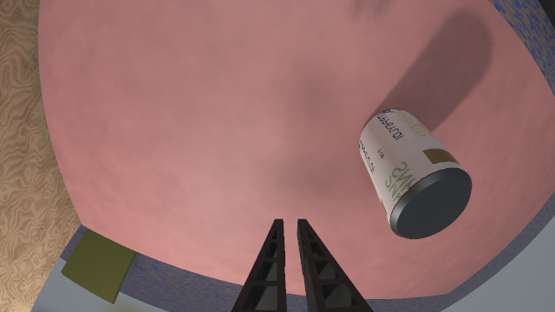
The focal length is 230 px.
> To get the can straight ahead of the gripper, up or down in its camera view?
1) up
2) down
1)
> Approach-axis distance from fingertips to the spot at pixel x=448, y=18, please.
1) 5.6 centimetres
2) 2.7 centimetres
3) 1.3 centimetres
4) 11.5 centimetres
1)
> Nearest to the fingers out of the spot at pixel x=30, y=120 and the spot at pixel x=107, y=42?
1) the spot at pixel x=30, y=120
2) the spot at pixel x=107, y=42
2)
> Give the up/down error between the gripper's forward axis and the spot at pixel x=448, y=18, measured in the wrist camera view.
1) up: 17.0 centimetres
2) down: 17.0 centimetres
1)
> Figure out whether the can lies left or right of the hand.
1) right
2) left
1)
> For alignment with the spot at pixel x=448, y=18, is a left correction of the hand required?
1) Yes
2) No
2)
